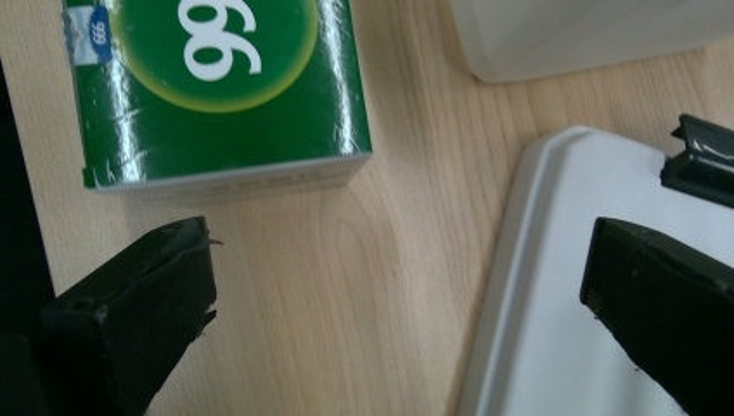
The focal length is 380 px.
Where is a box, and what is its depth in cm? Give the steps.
Pixel: (217, 85)
Opposite edges: (77, 96), (362, 96)
Size in the image = 362 - 77 = 285 px
Real size ≈ 7.4 cm
Distance = focal length × real size / size in the image = 380 × 7.4 / 285 = 9.9 cm
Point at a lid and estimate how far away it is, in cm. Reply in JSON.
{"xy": [553, 304], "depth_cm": 16.5}
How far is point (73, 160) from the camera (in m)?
0.16
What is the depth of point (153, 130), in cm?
9.8
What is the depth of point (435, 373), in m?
0.18
